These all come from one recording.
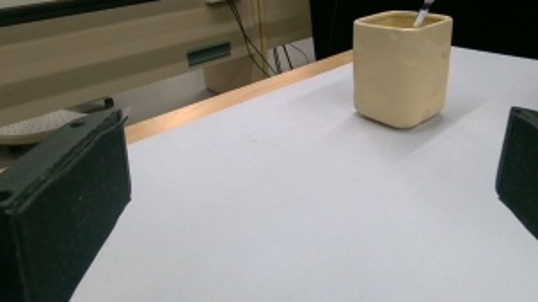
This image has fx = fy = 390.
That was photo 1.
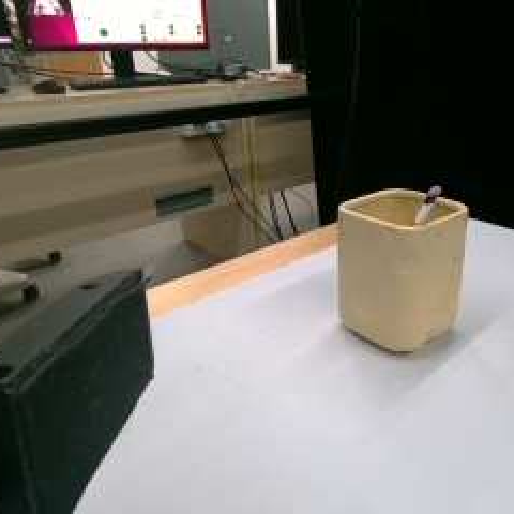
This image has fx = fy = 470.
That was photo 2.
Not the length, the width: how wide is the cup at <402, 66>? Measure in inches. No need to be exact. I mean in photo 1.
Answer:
4 in
